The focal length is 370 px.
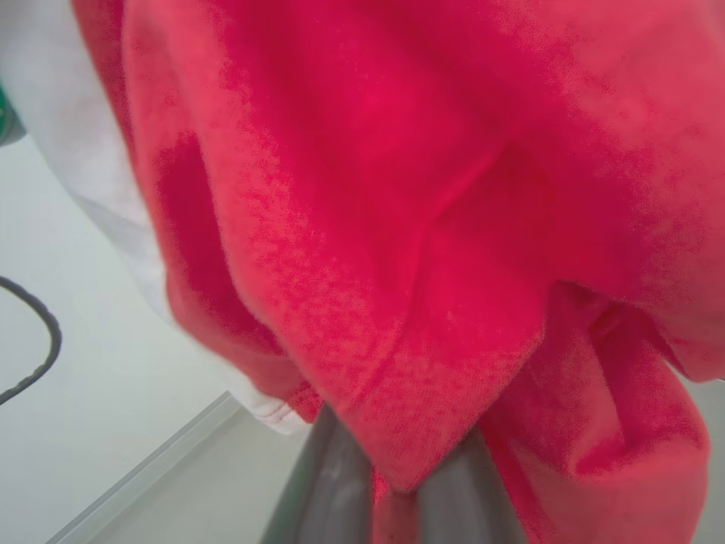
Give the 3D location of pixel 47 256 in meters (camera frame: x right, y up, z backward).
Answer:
(-0.434, 0.020, -0.558)

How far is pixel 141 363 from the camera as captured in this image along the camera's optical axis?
0.710 m

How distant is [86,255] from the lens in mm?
591

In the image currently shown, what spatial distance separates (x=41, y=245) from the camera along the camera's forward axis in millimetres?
551

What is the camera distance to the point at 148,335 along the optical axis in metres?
0.705

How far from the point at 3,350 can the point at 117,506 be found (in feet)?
1.126

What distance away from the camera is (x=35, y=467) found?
585 millimetres

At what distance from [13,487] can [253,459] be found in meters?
0.345

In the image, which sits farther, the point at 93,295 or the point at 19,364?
the point at 93,295

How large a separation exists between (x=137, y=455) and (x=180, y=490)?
0.108m

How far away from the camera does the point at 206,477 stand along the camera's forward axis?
712 millimetres

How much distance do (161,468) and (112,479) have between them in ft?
0.265

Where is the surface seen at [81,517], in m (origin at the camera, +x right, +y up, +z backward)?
(-0.472, -0.411, -0.627)

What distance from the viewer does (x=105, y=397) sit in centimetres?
67.4

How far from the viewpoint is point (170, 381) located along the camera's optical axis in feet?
2.420

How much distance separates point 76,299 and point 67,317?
0.031 m

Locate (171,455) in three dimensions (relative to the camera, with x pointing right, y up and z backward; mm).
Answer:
(-377, -364, -750)

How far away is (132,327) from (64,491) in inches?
11.12

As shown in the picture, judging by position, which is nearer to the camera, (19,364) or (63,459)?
(19,364)

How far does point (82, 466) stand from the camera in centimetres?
65.4
